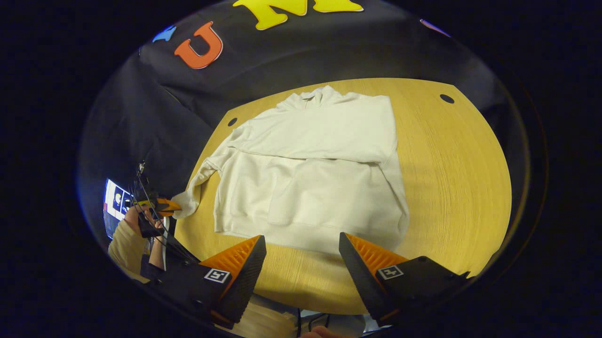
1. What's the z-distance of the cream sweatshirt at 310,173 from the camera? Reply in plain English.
Maybe 29.1 centimetres.
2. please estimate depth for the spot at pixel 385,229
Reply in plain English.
20.1 centimetres from the camera.
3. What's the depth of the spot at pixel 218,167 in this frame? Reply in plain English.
It's roughly 42.3 centimetres from the lens.
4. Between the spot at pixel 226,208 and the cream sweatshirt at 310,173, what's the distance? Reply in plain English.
24.7 centimetres or so.
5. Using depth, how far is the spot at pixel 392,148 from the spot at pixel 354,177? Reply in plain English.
Straight line: 10.3 centimetres.
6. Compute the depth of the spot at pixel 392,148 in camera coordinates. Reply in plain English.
It's roughly 25.0 centimetres from the lens.
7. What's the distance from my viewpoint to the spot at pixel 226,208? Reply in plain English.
It's about 35.2 centimetres away.
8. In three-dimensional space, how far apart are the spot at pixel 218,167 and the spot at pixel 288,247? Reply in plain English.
About 34.2 centimetres, straight-line.
